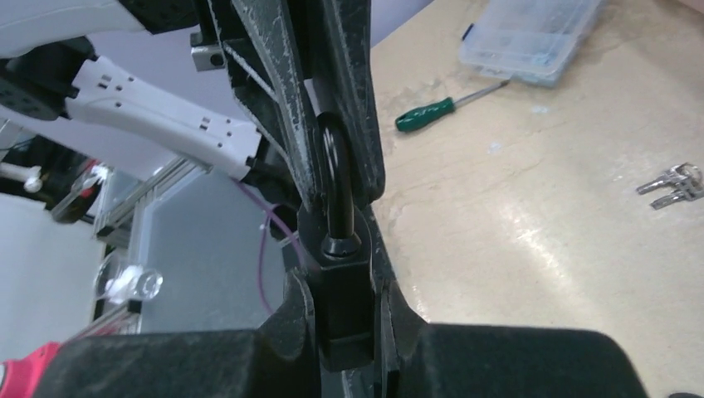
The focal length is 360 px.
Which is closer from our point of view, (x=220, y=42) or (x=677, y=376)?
(x=220, y=42)

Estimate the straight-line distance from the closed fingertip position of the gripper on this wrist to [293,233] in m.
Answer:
0.418

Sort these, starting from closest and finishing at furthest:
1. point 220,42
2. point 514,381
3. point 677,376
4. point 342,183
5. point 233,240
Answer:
point 514,381
point 342,183
point 220,42
point 677,376
point 233,240

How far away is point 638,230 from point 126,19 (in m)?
0.460

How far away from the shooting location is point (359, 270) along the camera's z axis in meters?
0.104

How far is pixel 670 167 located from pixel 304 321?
0.405 meters

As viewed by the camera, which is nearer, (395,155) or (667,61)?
(667,61)

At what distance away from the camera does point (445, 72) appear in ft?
1.789

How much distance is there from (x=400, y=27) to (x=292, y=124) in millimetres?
624

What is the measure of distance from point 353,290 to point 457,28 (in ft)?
1.901

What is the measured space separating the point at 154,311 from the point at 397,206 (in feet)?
1.777

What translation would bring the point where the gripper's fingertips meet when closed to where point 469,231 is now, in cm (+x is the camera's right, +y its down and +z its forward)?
(13.3, 0.7, 27.7)

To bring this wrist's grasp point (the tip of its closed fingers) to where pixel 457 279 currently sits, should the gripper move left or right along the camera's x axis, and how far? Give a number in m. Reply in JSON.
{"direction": "right", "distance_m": 0.115}

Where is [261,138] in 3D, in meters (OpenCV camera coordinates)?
(-0.123, -0.084, 0.456)

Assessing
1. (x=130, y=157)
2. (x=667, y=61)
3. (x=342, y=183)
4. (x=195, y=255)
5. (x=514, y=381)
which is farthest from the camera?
(x=130, y=157)

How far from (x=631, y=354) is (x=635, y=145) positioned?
0.204m

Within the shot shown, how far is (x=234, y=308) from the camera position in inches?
22.93

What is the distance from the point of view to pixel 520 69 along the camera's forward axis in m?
0.434

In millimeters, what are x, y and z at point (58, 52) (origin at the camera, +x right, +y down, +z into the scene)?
(-296, -149, 351)

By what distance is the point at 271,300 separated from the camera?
54.5cm

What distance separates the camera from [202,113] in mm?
426

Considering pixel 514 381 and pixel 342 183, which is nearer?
pixel 514 381

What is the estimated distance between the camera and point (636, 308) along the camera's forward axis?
1.024 ft

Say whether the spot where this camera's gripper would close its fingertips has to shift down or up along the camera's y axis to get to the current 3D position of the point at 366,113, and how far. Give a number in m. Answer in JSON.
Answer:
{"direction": "up", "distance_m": 0.054}

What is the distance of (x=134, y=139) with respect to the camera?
31.30 inches

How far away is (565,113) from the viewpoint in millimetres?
417

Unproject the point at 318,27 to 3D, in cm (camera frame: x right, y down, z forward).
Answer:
(-1.3, -5.6, 11.4)
